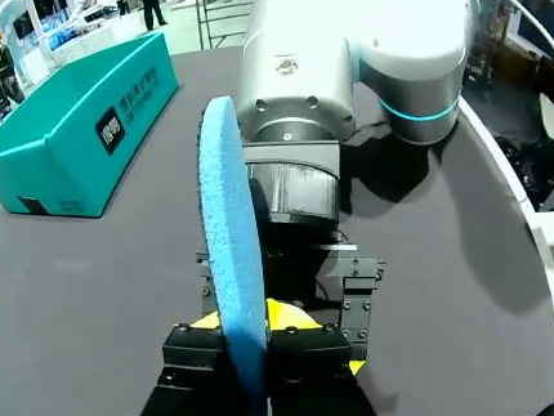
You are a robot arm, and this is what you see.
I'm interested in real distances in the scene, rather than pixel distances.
d(pixel (468, 169), pixel (326, 214))	34.9cm
pixel (83, 253) camera range	29.0cm
pixel (206, 335) camera range	8.3cm
depth of pixel (468, 169)	33.8cm
camera-to-pixel (411, 72) distance	17.8cm
estimated depth of pixel (326, 214)	12.3cm
pixel (245, 320) z-depth	7.8cm
